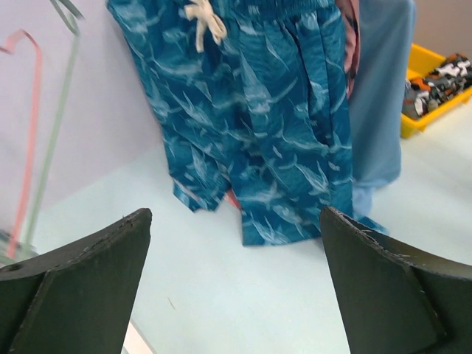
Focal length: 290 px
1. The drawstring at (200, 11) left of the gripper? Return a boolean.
true
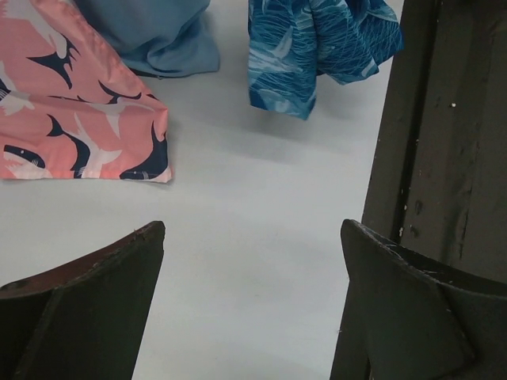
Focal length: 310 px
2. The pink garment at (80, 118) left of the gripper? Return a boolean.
true
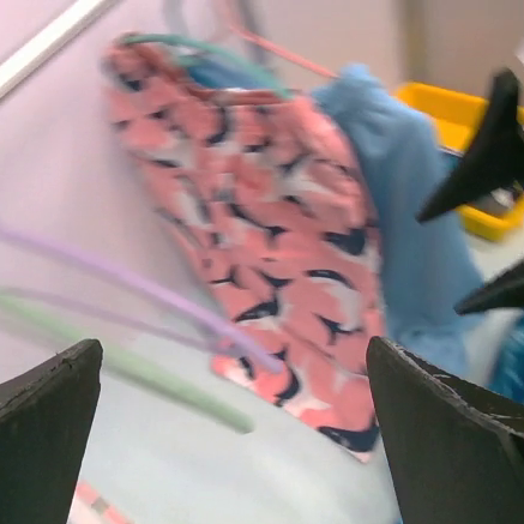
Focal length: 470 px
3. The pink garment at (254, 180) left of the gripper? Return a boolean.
false
